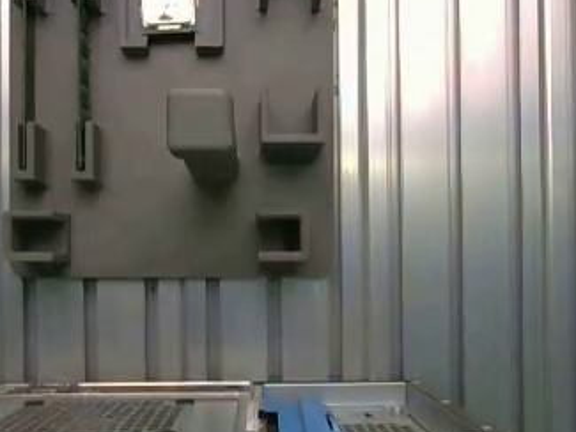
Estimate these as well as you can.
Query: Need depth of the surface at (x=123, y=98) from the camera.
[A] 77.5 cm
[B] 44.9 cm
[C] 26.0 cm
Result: B
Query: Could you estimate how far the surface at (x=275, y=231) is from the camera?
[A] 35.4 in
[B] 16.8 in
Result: B
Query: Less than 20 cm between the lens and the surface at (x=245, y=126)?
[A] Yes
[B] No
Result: B
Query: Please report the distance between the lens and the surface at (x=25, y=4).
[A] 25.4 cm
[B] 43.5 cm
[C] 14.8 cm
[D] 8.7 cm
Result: B
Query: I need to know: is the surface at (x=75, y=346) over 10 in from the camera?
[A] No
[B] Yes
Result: B
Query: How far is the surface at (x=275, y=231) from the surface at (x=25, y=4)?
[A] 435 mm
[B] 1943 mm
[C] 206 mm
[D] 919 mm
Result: C
